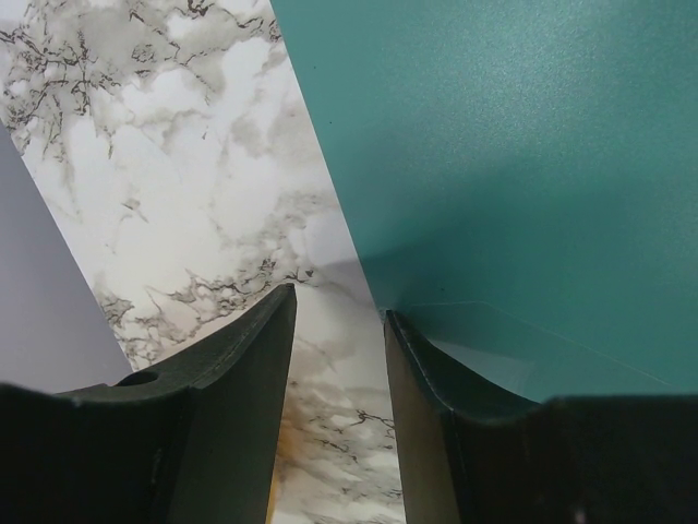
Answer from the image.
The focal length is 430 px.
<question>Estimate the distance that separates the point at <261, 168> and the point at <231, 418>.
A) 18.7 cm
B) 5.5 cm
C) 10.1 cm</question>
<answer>C) 10.1 cm</answer>
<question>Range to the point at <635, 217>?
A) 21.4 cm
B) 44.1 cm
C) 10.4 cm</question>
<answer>C) 10.4 cm</answer>
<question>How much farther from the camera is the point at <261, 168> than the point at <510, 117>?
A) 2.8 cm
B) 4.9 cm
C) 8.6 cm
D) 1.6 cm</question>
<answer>B) 4.9 cm</answer>
